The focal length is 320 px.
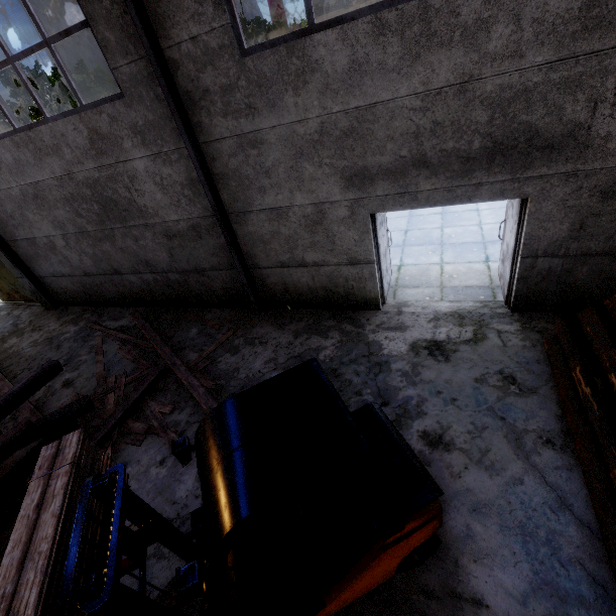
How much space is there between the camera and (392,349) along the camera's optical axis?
6021mm

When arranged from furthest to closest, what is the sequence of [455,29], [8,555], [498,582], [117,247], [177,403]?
[117,247] > [177,403] > [455,29] > [498,582] > [8,555]

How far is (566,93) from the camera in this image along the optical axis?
13.0 ft

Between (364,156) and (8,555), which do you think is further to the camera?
(364,156)

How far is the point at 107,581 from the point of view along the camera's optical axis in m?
2.06

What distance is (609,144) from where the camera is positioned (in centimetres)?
414

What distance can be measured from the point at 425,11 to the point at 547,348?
4.90 meters

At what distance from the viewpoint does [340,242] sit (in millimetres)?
6226

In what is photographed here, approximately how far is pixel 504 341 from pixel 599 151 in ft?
9.75

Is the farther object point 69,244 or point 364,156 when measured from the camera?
point 69,244

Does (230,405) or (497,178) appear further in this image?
(497,178)

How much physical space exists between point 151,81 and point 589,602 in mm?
8694

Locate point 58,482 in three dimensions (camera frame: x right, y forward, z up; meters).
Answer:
(-2.26, 2.93, -1.59)

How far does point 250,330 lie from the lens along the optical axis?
7.52m

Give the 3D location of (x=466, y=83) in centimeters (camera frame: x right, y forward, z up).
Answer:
(206, 419, 291)

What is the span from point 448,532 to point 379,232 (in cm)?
482

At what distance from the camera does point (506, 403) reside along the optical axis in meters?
4.68

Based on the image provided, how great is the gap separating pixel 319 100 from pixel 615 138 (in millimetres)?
3916

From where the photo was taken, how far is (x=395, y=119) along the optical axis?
15.3 ft

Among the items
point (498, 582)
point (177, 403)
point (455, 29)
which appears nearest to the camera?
point (498, 582)

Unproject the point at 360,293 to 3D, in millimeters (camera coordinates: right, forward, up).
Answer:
(1120, 6860, 295)

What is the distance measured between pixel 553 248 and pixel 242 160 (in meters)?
5.40

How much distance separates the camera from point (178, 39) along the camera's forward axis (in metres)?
4.88
